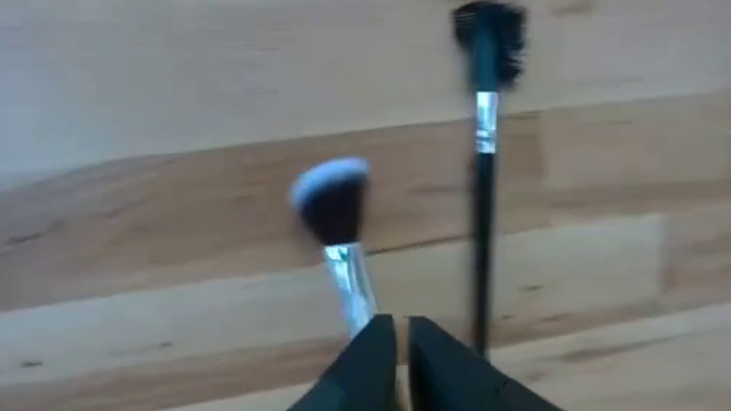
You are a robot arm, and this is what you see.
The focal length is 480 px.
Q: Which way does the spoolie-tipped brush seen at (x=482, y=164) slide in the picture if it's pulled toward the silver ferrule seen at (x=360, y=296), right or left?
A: Left
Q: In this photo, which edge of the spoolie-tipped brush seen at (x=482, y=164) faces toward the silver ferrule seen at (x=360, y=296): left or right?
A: Left
